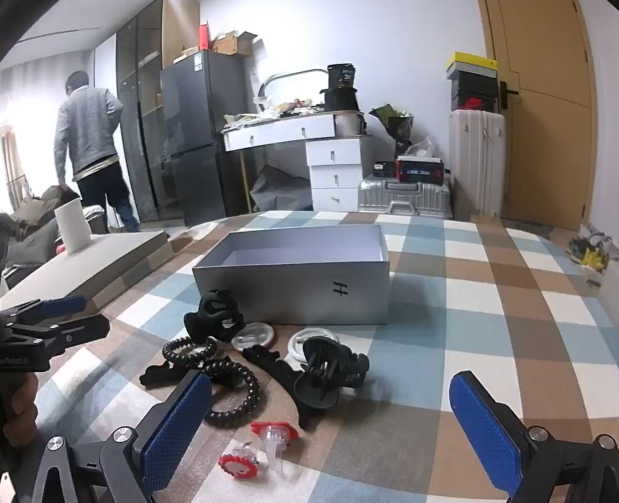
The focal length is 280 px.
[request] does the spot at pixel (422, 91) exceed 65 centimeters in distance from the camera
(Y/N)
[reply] Y.
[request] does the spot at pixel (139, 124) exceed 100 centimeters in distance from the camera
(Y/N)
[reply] Y.
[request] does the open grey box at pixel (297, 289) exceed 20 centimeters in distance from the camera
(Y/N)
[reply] Y.
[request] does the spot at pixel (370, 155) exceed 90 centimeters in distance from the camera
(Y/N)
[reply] Y.
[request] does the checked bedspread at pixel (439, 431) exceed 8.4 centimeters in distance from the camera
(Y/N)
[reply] Y.
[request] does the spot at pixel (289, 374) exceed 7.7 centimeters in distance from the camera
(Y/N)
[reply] Y.
